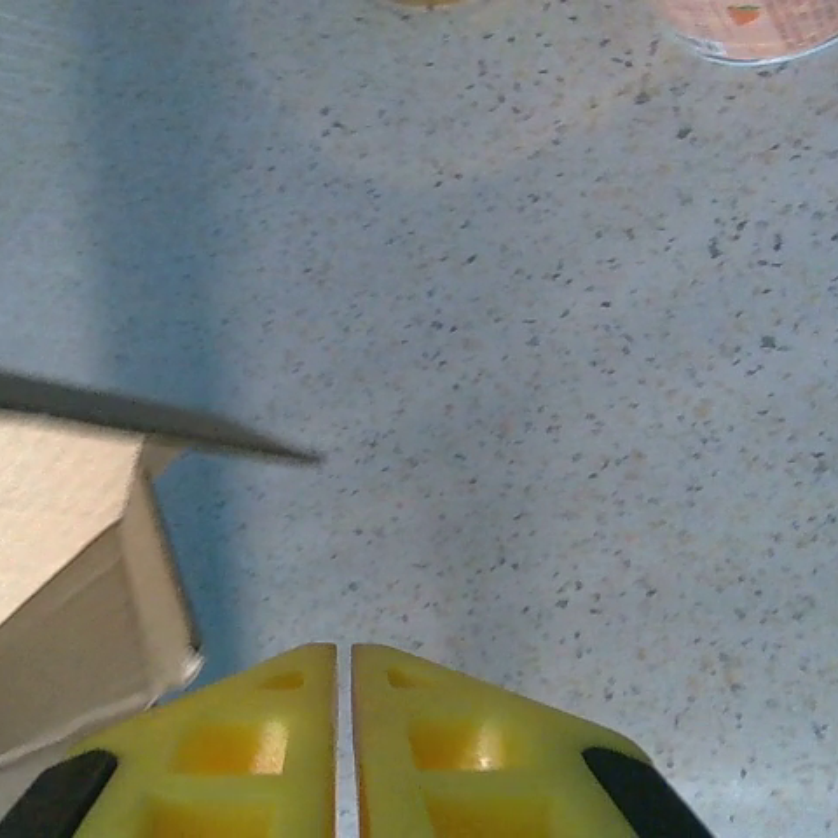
Pushing the tin can at pixel <725, 30> leftward: does that bring it nearer the image centre?
yes

Turning the picture 90 degrees anticlockwise into portrait, which half would hold the tin can at pixel <725, 30>, the bottom or top?
top

